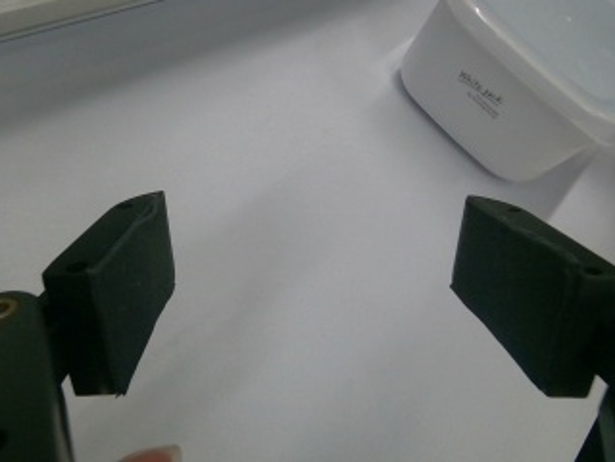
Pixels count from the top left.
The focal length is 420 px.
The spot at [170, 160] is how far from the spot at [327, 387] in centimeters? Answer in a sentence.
It's about 11.7cm.
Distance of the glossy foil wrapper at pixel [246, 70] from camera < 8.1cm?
This photo doesn't show any glossy foil wrapper.
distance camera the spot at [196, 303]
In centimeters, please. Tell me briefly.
Roughly 15.9cm.
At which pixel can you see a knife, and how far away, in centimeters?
I can't see the knife here.
